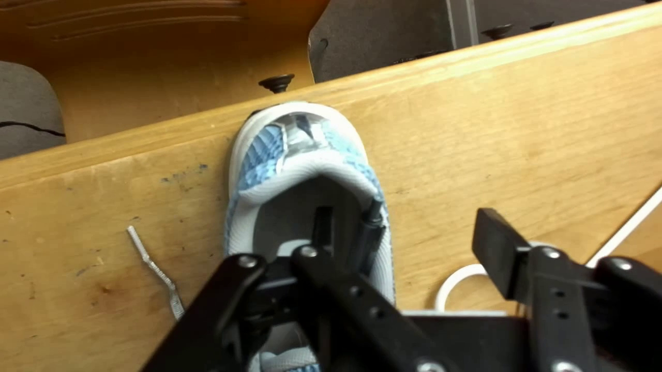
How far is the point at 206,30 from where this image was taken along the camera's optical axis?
456mm

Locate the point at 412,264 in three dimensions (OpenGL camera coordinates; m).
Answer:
(0.058, -0.057, -0.280)

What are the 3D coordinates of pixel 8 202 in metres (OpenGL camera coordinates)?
(-0.185, -0.009, -0.215)

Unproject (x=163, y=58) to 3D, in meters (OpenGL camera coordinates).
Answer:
(-0.233, 0.176, -0.517)

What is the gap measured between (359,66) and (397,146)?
0.830 m

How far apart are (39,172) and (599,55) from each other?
376 mm

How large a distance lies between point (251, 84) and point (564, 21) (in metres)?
0.568

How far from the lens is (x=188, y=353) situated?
81 mm

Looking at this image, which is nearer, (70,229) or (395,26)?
(70,229)

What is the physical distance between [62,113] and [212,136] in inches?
17.18

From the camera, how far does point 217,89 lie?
0.559 metres

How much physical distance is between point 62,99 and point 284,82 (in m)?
0.394

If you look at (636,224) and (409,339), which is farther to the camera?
(636,224)

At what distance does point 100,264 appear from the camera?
233mm

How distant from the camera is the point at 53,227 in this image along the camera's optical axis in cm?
22.3

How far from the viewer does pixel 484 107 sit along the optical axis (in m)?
0.264

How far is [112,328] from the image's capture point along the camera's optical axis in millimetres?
243

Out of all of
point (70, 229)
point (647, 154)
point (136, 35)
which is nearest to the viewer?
point (70, 229)

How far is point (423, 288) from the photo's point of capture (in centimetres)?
28.6

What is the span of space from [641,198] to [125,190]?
1.260 ft

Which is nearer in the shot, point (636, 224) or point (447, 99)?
point (447, 99)

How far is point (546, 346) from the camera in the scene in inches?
2.92

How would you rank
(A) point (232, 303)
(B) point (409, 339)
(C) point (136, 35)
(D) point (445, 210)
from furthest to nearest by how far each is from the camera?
(C) point (136, 35), (D) point (445, 210), (A) point (232, 303), (B) point (409, 339)
